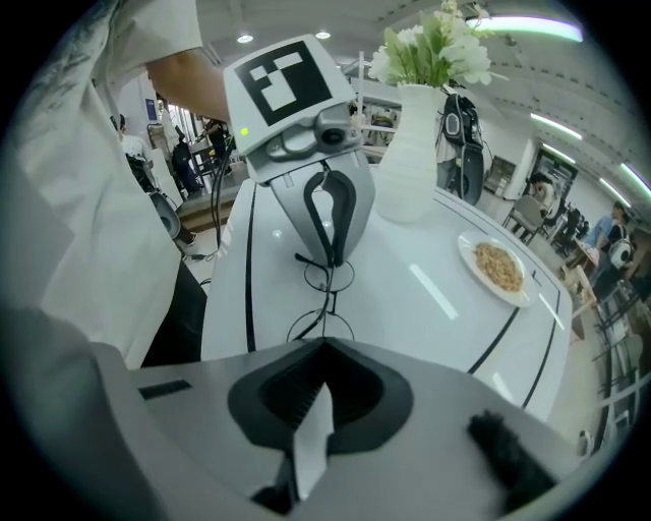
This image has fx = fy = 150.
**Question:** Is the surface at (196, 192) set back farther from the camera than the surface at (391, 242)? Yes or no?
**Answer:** yes

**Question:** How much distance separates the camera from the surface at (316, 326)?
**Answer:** 13.6cm

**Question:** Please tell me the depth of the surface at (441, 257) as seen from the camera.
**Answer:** 19.3cm

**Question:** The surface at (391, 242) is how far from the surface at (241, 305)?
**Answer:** 21.4cm

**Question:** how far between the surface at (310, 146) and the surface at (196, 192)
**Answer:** 322.5cm

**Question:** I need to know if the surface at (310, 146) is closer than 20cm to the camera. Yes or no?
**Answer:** yes

